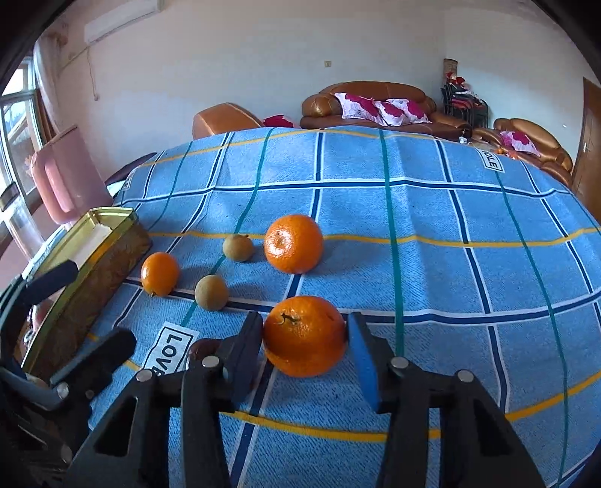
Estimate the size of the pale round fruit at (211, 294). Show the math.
Actual span ≈ 2.7 cm
Endpoints: (211, 274), (211, 311)
Span in pixels = 311 − 274 = 37 px
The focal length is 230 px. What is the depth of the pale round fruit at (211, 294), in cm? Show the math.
Depth = focal length × actual span ÷ span in pixels = 230 × 2.7 ÷ 37 = 16.8 cm
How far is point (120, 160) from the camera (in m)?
1.693
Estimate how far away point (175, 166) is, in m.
0.322
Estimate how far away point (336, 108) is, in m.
1.964
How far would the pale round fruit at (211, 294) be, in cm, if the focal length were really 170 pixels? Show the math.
Depth = focal length × actual span ÷ span in pixels = 170 × 2.7 ÷ 37 = 12.4 cm
